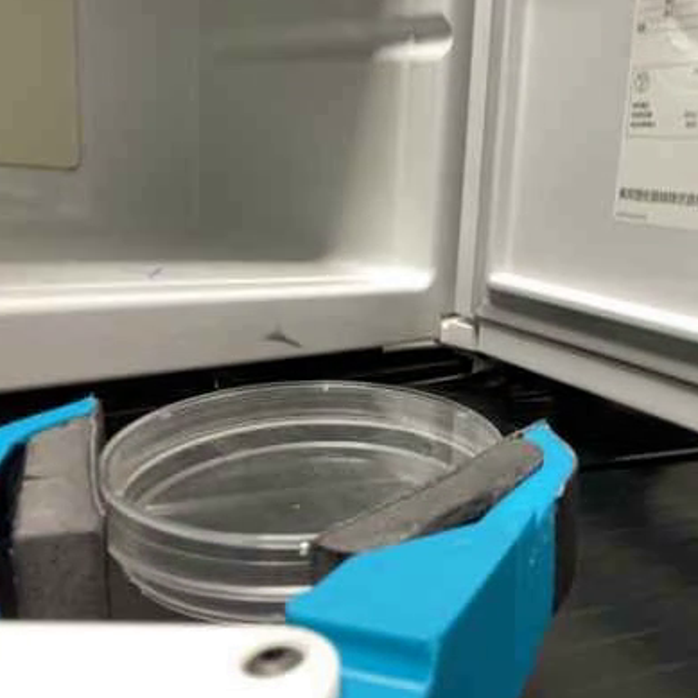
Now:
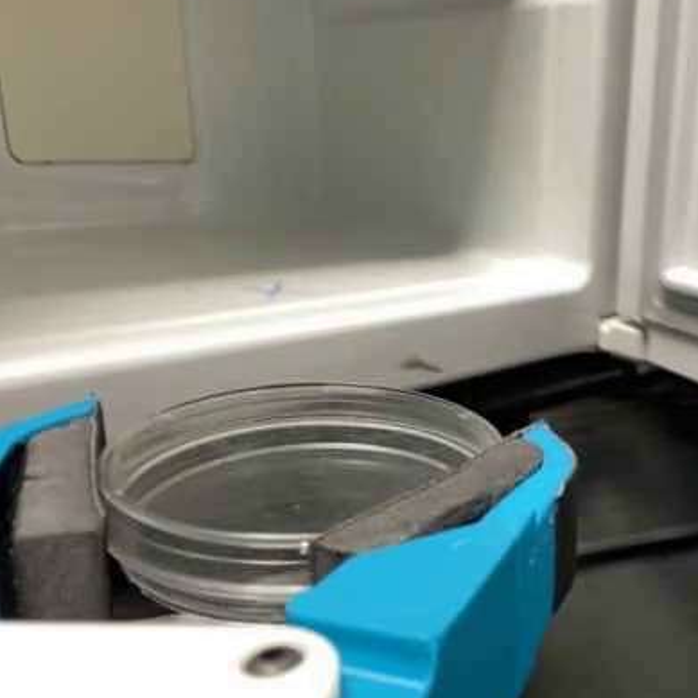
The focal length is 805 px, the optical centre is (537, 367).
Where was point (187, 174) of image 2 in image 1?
[72, 182]
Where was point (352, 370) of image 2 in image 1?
[224, 338]
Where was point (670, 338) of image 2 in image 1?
[496, 330]
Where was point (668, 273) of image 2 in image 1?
[492, 277]
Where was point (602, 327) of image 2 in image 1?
[443, 324]
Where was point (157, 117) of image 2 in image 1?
[47, 128]
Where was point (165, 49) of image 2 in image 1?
[60, 69]
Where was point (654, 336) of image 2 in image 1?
[483, 329]
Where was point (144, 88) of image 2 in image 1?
[37, 102]
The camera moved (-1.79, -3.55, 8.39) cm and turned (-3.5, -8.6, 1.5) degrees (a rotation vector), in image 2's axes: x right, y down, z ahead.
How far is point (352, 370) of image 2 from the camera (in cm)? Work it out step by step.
In image 1: (224, 338)
Lens distortion: small
With the camera's turn undone = (224, 338) rotated by (3.5, 8.6, -1.5) degrees = (354, 297)
Parallax in y = 297 - 370 = -73 px
Pixels from centre = 297 - 367 = -70 px
Depth = (focal length × move down - pixels from centre × move ahead) / parallax = (805 × (-3.55) - (-70) × 8.39) / (-73) = (-2857.75 - (-587.3)) / (-73) = -2270.45 / (-73) = 31.1 cm
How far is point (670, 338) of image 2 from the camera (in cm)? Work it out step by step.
In image 1: (496, 330)
Lens distortion: small
With the camera's turn undone = (496, 330) rotated by (3.5, 8.6, -1.5) degrees = (616, 280)
Parallax in y = 280 - 338 = -58 px
Pixels from centre = 280 - 367 = -87 px
Depth = (focal length × move down - pixels from centre × move ahead) / parallax = (805 × (-3.55) - (-87) × 8.39) / (-58) = (-2857.75 - (-729.93)) / (-58) = -2127.82 / (-58) = 36.7 cm
